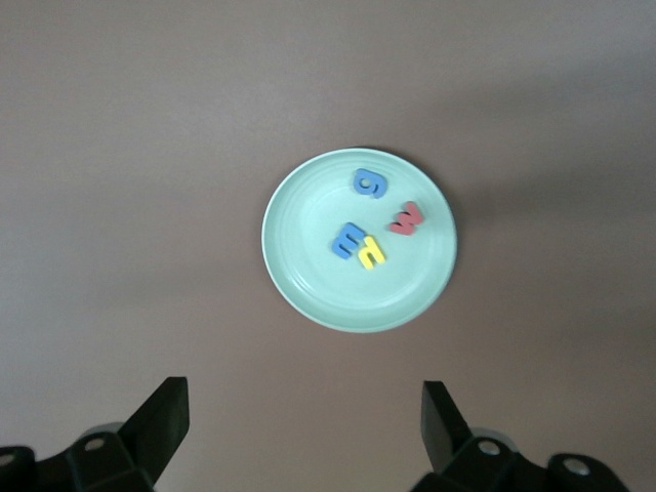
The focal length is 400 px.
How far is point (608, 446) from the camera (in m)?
0.477
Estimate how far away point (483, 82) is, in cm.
36.5
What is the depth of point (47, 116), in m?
0.435
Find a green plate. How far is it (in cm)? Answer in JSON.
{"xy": [344, 296], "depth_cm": 45.0}
